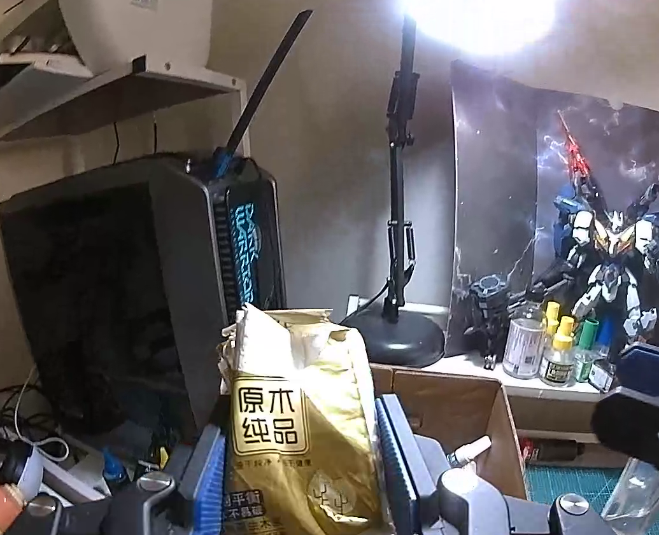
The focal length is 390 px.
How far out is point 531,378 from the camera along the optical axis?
438 mm

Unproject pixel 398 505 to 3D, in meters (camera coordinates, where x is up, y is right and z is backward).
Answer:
(-0.054, 0.017, -0.078)

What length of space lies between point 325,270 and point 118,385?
392mm

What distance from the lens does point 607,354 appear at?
406mm

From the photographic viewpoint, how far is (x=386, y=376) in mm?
458

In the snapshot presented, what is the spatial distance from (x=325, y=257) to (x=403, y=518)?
23.09 inches

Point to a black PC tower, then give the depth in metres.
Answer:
[132,300], 0.466 metres

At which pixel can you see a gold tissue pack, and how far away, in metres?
(303, 440), 0.096 metres

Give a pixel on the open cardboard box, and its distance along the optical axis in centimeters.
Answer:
[495,427], 39.7 centimeters

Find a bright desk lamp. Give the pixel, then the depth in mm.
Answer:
[398, 337], 506 mm

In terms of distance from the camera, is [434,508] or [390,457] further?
[390,457]

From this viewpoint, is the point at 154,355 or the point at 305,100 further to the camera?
the point at 305,100

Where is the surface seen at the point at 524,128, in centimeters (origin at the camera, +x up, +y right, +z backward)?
(20.7, 28.3, -49.6)

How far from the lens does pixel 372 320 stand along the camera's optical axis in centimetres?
54.9

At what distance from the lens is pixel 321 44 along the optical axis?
1.849 ft

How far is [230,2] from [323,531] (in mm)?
744

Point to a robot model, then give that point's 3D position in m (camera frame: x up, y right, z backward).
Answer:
[609,256], at (0.024, 0.359, -0.413)

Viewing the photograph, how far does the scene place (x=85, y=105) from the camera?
46.5cm

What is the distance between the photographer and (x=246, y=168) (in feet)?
1.68

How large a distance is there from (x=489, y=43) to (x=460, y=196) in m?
0.27

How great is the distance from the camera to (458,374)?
439 millimetres
